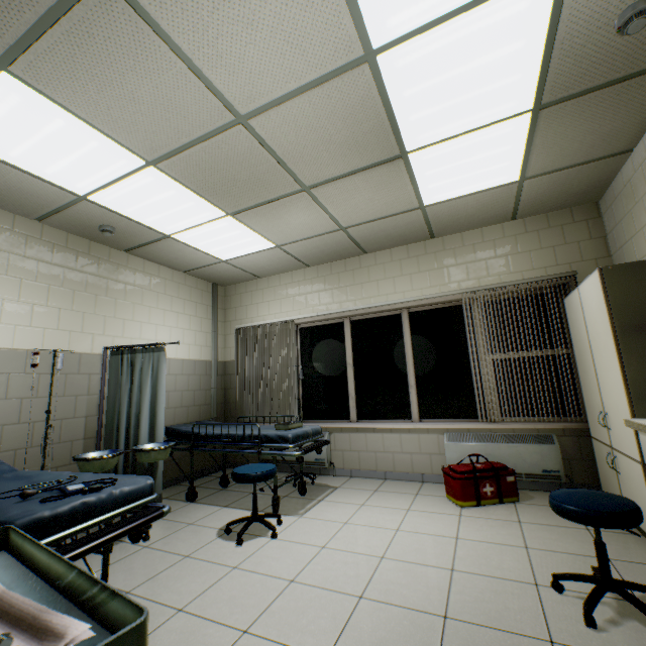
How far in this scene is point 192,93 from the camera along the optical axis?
2.18m

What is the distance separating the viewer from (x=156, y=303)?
489 cm

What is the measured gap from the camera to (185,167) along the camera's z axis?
2.88 m

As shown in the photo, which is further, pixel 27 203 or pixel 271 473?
pixel 27 203

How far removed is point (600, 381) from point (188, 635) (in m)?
3.61

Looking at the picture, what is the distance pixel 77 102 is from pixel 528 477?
211 inches

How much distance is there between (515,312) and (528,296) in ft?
1.21

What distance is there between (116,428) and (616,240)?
19.5 ft

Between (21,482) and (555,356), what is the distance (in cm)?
488

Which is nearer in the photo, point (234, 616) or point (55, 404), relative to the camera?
point (234, 616)

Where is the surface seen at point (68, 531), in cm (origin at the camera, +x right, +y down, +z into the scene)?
(-117, 96, 148)

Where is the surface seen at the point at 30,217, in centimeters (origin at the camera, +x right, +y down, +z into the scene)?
(-321, -116, 354)

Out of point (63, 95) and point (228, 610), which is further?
point (63, 95)

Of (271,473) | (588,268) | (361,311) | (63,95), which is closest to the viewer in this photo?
(63,95)

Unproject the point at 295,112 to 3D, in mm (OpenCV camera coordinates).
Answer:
(-204, -1547, 2375)

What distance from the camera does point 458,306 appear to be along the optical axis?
4.55 metres

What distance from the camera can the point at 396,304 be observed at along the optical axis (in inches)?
186

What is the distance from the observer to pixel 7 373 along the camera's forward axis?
10.6 feet

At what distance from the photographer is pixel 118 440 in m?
3.59

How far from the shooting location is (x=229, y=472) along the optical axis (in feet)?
17.3

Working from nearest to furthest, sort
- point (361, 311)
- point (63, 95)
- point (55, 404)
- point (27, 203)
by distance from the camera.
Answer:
point (63, 95) → point (27, 203) → point (55, 404) → point (361, 311)

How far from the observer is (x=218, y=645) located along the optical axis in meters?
1.70

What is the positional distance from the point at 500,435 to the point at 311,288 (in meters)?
3.40
